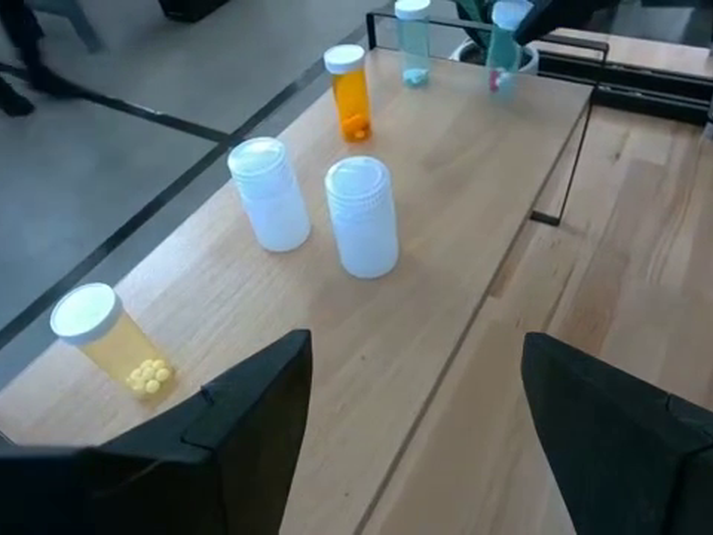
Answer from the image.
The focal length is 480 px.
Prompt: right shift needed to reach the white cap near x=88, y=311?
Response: No

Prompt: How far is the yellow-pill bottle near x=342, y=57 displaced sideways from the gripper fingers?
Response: From here, 0.038 metres to the left.

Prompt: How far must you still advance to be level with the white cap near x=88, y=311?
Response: It's 0.081 metres.

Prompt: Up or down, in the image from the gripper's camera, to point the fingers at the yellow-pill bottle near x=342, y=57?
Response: Nudge it up.

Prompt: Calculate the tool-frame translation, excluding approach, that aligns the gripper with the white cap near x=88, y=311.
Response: The gripper should go 0.131 metres to the left and 0.027 metres down.

